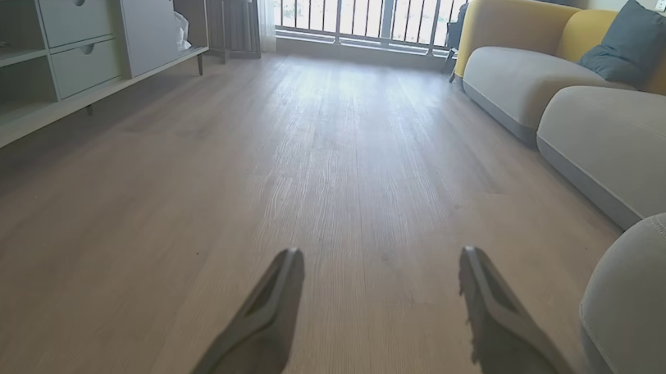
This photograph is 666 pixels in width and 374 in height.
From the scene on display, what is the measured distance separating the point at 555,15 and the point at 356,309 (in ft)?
8.22

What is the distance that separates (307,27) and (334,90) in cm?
139.8

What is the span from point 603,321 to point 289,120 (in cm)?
155.1

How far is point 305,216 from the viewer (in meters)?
1.15

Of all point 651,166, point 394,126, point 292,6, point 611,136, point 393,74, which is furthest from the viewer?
point 292,6

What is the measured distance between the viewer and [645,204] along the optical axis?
1.00 meters

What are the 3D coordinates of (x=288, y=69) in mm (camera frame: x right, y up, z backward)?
(-300, 809, -2900)

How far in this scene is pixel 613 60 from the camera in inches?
66.69

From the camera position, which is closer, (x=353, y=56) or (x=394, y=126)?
(x=394, y=126)

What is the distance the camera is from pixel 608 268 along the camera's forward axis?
1.957 feet

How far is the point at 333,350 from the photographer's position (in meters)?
0.72

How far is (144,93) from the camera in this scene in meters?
2.13

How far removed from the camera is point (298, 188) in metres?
1.31

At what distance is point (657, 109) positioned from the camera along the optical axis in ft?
3.85

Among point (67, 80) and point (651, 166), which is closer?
point (651, 166)

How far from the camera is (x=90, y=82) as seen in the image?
1.47 metres

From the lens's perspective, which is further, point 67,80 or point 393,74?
point 393,74

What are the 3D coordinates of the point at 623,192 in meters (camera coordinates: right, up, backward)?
(0.868, -0.012, -1.089)

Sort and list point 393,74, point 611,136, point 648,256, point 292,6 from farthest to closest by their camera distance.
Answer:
1. point 292,6
2. point 393,74
3. point 611,136
4. point 648,256

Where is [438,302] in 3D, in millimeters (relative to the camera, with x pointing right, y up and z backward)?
(229, -254, -848)

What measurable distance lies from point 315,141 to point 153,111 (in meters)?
0.74

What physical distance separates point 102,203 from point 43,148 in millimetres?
494

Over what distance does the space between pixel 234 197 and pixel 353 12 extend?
2.84m
